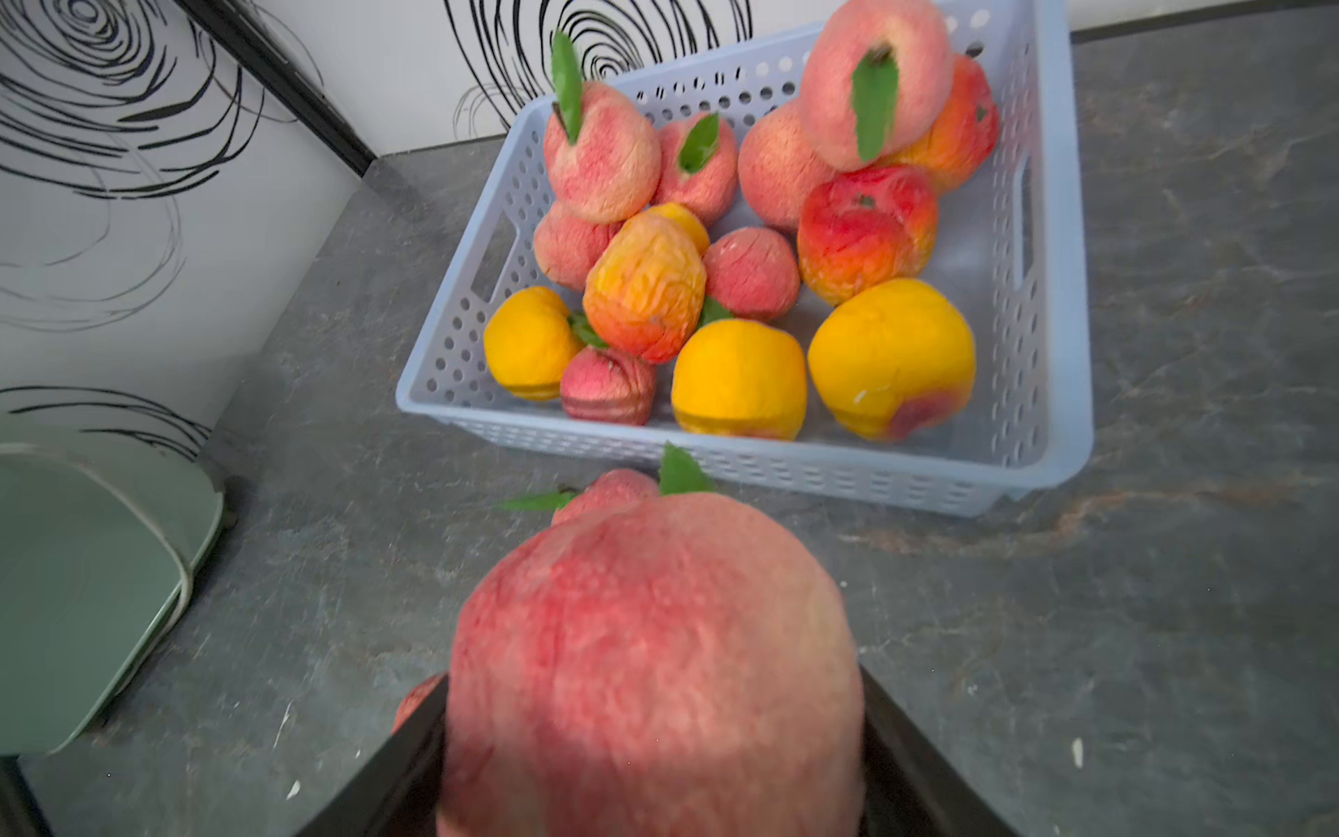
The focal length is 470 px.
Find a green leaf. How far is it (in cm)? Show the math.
Location: (876, 71)
Opposite edges: (873, 160), (876, 50)
Size in pixels = √((876 - 873)² + (160 - 50)²) = 110 px
Physical size ≈ 4.9 cm
Distance from the camera = focal length · physical size / size in pixels = 470 · 4.9 / 110 = 20.9 cm
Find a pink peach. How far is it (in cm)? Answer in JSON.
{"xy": [750, 259], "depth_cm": 25.7}
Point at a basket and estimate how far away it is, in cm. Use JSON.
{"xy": [1006, 266], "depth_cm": 22.6}
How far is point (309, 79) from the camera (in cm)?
61.4
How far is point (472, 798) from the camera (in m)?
0.06
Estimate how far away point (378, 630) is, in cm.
33.5
